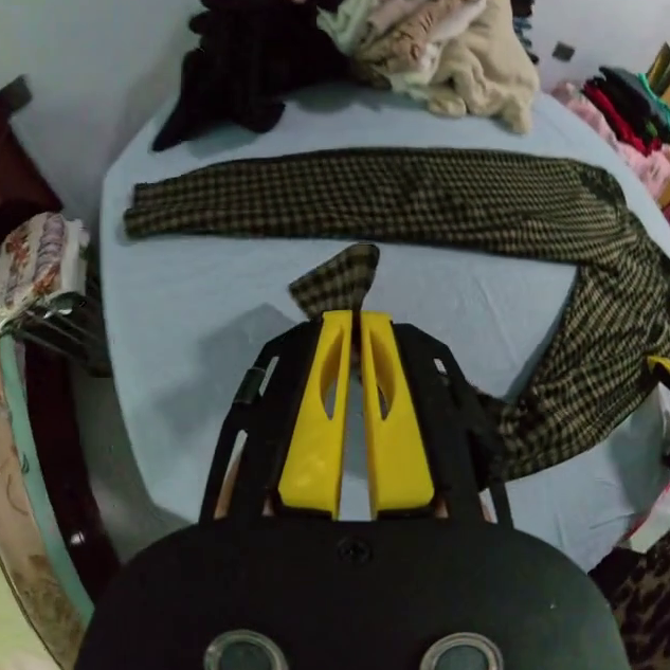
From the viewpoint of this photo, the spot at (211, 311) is 0.320m away.
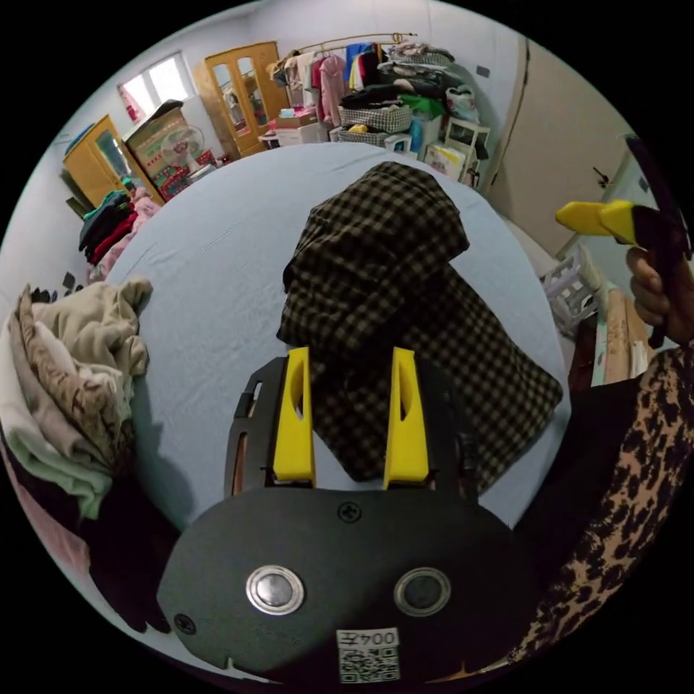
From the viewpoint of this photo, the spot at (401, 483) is 0.062m away.
